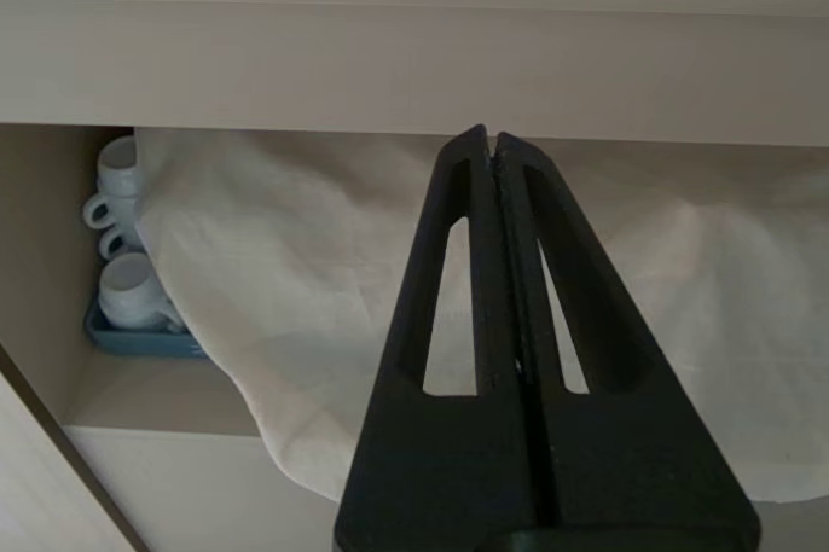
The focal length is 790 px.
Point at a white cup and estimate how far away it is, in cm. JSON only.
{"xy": [135, 303], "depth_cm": 77.3}
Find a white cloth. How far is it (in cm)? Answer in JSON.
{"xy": [753, 233], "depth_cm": 65.6}
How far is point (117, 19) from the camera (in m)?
0.410
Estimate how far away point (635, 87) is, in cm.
41.9
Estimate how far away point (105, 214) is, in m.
0.800
